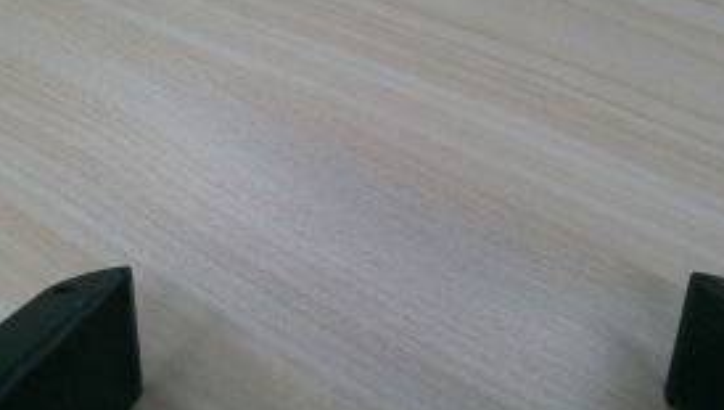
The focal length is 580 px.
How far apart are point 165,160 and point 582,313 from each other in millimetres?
91

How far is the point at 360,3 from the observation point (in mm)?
149

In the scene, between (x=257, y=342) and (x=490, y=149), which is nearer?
(x=257, y=342)

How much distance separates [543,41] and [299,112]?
62 millimetres

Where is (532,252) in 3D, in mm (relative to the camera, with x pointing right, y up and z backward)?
(34, -10, -114)

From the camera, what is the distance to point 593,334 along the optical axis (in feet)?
0.35

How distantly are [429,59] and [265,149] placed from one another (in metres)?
0.04

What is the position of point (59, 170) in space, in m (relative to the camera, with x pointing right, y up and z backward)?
(-0.065, 0.007, -0.122)

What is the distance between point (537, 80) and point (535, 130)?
1.5cm

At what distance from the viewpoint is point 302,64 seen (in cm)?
13.8

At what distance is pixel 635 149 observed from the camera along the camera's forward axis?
12.8cm

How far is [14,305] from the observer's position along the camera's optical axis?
0.11 m

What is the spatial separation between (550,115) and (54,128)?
111 mm

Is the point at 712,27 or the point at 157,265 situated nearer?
the point at 157,265

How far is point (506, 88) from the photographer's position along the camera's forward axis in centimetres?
13.6

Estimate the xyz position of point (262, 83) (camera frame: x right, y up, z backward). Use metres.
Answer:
(-0.023, 0.028, -0.135)

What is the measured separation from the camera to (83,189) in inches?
4.71

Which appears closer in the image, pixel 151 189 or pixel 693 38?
pixel 151 189

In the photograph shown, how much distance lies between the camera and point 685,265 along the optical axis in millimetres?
114

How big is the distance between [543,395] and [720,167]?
66 millimetres

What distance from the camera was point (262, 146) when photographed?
0.413 feet
